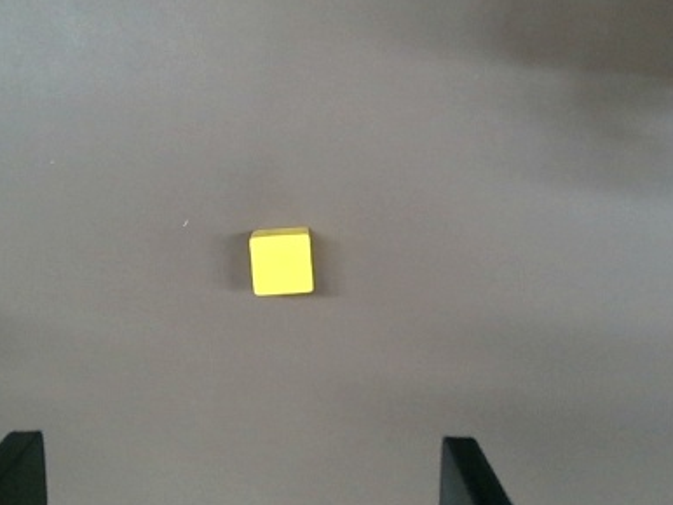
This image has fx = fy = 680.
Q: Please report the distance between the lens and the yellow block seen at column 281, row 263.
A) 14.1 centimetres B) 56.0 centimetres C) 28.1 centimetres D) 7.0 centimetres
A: B)
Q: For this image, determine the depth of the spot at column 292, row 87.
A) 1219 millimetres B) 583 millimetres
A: B)
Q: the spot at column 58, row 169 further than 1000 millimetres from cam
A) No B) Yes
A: A)
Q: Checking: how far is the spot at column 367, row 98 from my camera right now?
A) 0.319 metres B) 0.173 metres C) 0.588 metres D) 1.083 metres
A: C)
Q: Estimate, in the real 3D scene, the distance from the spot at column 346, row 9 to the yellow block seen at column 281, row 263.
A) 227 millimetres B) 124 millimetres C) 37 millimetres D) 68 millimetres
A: A)
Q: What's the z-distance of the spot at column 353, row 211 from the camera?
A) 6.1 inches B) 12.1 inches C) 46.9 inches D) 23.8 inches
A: D)
